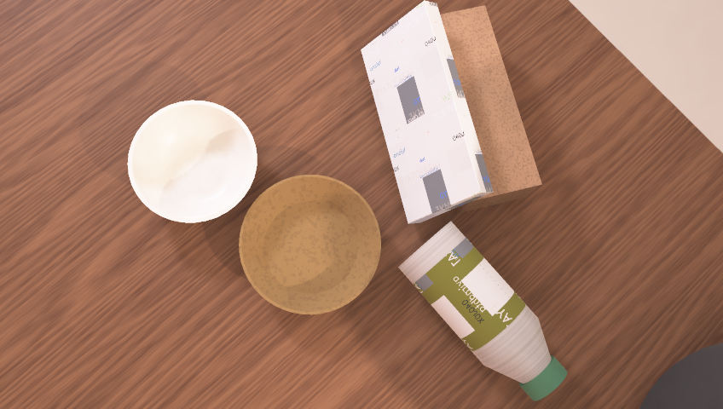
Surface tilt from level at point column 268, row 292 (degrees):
51 deg
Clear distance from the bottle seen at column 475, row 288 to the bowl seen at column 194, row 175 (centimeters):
11.5cm
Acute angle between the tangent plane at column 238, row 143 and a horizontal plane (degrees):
52 deg
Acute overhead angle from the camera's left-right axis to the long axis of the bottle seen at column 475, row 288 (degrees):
49 deg
